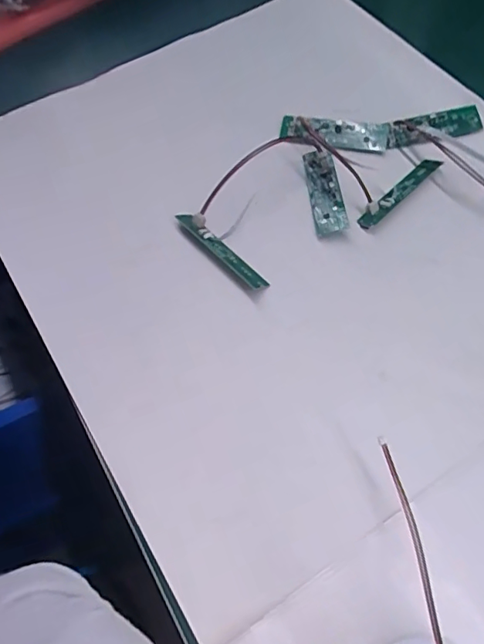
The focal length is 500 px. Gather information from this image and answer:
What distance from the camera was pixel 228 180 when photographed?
0.345 m

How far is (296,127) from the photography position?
15.66 inches

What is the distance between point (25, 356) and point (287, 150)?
0.608 metres

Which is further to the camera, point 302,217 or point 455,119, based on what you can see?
point 455,119

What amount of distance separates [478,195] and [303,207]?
0.424 ft

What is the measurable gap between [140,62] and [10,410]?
0.349 meters

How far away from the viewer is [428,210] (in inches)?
14.15

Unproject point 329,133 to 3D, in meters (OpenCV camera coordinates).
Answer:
(0.069, -0.150, 0.395)

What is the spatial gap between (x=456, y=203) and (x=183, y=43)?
0.939 feet

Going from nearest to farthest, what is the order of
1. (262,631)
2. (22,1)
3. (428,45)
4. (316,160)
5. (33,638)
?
(33,638) < (262,631) < (316,160) < (22,1) < (428,45)

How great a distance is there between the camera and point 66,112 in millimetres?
412

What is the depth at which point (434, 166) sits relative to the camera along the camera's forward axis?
37.5 centimetres

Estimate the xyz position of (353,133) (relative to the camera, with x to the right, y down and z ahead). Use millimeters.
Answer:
(88, -150, 393)

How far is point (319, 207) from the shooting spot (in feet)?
1.161

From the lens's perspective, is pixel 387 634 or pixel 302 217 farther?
pixel 302 217

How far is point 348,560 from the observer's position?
253 mm

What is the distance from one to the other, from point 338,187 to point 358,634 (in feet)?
0.904

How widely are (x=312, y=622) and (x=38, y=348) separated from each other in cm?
67.3

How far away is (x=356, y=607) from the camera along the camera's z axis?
245 mm

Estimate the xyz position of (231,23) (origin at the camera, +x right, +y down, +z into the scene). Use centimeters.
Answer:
(-1.0, -28.3, 46.9)

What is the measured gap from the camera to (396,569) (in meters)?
0.251

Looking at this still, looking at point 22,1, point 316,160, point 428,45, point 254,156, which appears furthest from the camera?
point 428,45

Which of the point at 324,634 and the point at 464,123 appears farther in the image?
the point at 464,123
